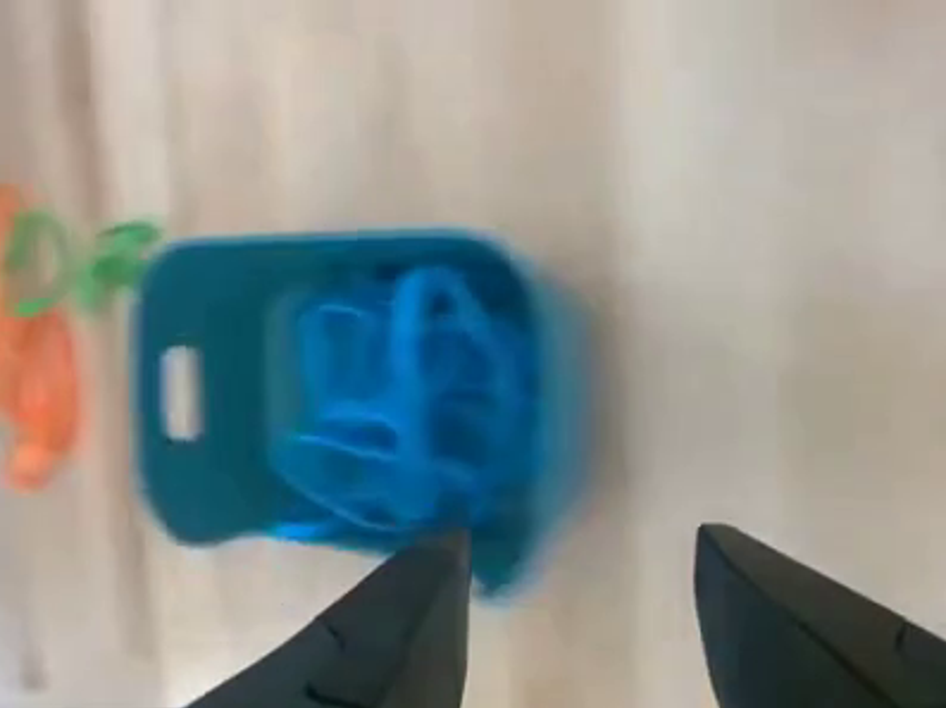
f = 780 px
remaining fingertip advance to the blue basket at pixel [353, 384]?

about 151 millimeters

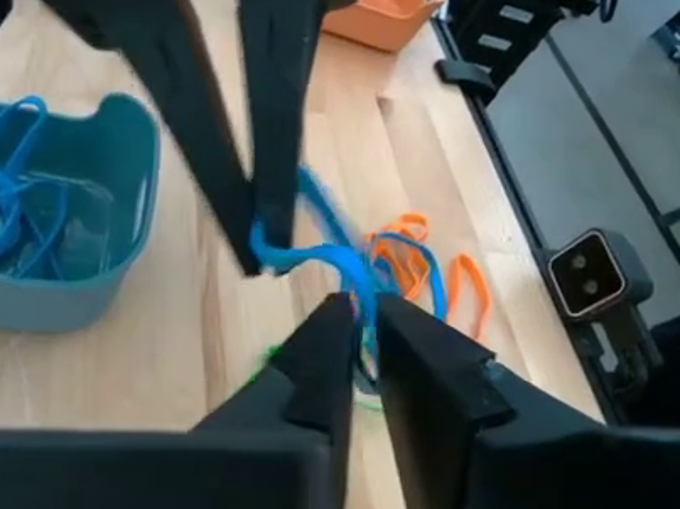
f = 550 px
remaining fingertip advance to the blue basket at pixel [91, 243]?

about 144 millimeters

